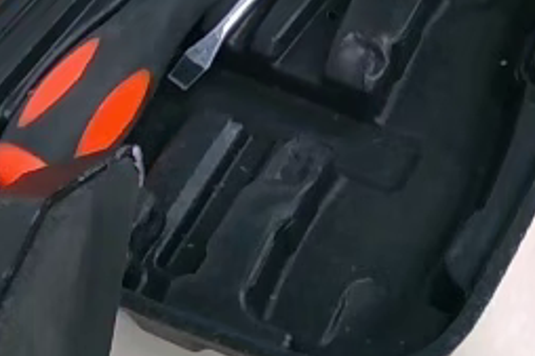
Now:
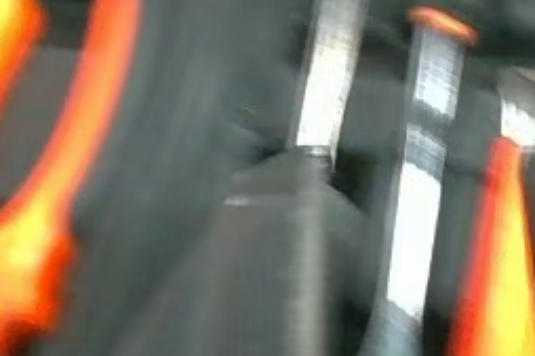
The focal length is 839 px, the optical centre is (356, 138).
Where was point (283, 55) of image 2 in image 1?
out of view
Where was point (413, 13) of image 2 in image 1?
out of view
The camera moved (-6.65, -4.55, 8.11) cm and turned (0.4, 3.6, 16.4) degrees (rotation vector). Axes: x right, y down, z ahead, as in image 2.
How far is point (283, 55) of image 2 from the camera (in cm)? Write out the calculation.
Same point in image 1: out of view, so can't triangulate
Depth by eye ≈ 18.8 cm
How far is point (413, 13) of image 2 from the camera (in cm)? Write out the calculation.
Same point in image 1: out of view, so can't triangulate
Depth by eye ≈ 19.7 cm
